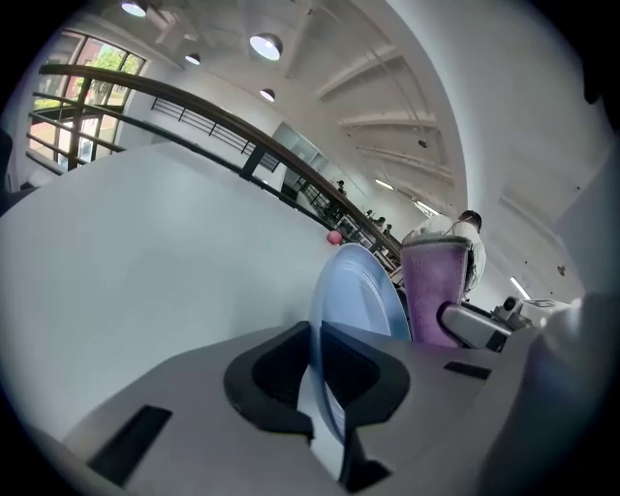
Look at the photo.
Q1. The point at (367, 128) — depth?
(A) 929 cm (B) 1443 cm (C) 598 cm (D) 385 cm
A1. (D) 385 cm

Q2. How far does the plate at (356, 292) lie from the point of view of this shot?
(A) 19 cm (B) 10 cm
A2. (A) 19 cm

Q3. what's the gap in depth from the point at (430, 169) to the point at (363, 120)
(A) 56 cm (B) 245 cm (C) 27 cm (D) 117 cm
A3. (A) 56 cm

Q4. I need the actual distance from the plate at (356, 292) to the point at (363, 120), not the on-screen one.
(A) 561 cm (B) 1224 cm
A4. (A) 561 cm

